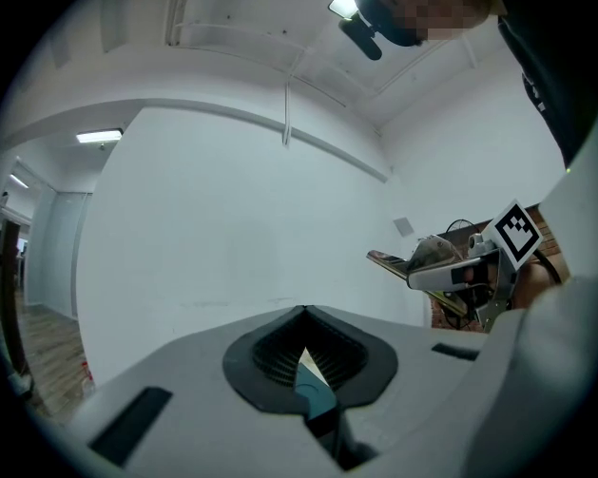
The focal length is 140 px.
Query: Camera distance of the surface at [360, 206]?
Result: I'd estimate 1.113 metres.
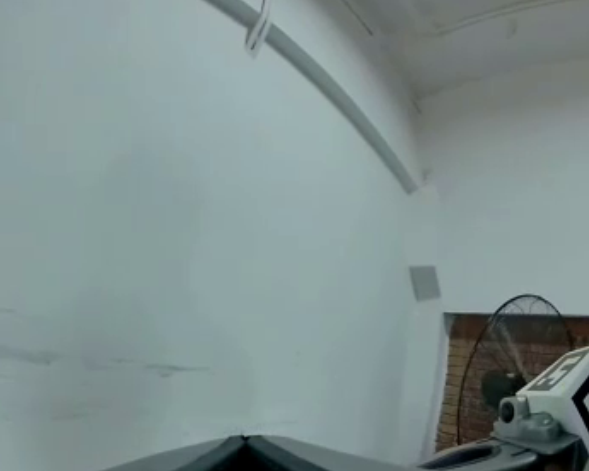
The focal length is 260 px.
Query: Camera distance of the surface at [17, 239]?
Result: I'd estimate 0.277 metres.
